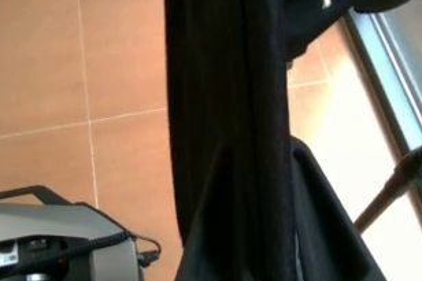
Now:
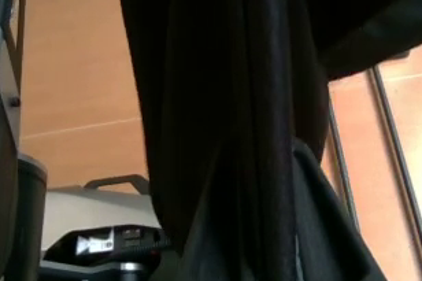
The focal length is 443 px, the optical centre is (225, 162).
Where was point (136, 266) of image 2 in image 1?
[42, 277]
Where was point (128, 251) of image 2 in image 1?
[33, 262]
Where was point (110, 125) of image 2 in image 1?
[4, 138]
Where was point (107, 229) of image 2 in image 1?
[10, 242]
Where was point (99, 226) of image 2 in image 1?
[1, 240]
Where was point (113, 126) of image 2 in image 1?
[7, 140]
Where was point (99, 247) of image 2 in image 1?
[1, 261]
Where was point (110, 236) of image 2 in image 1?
[13, 249]
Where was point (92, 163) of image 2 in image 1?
out of view
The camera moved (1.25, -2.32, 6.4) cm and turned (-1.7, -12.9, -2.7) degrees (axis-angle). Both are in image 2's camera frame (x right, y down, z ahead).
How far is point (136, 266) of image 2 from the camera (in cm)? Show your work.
Same point in image 1: (42, 277)
Lens distortion: small
Corrected for the turn = (42, 277) rotated by (1.7, 12.9, 2.7) degrees = (147, 250)
Shift in y = 250 − 266 = -16 px
Pixels from centre = 250 − 162 = 88 px
Depth = (focal length × move down − pixels from centre × move ahead) / shift = (443 × (-2.32) − 88 × 6.4) / (-16) = (-1027.76 − 563.2) / (-16) = -1590.96 / (-16) = 99.4 cm
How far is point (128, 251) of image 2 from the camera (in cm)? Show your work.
Same point in image 1: (33, 262)
Lens distortion: small
Corrected for the turn = (33, 262) rotated by (1.7, 12.9, 2.7) degrees = (140, 236)
Shift in y = 236 − 251 = -15 px
Pixels from centre = 236 − 162 = 74 px
Depth = (focal length × move down − pixels from centre × move ahead) / shift = (443 × (-2.32) − 74 × 6.4) / (-15) = (-1027.76 − 473.6) / (-15) = -1501.36 / (-15) = 100.1 cm
